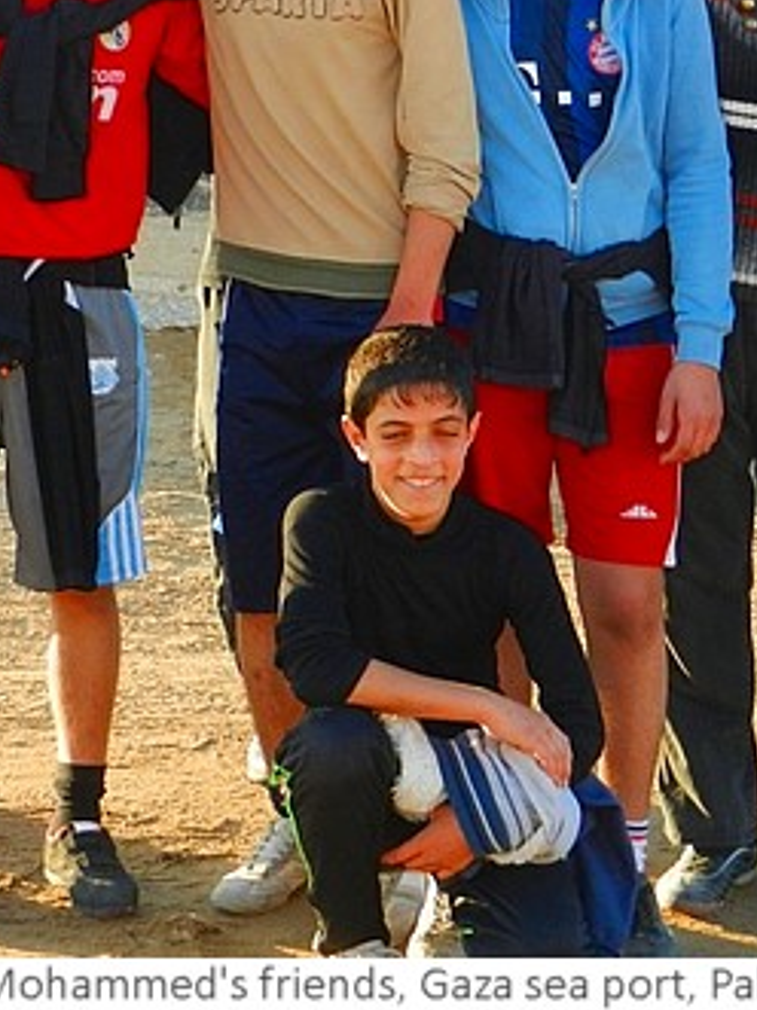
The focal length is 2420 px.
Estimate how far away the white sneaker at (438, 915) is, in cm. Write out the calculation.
Opposite edges: (431, 881), (431, 959)
Actual size across the view ≈ 13.4 cm
Size in pixels = 959 - 881 = 78 px
Distance = focal length * actual size / size in pixels = 2420 * 13.4 / 78 = 415.7 cm
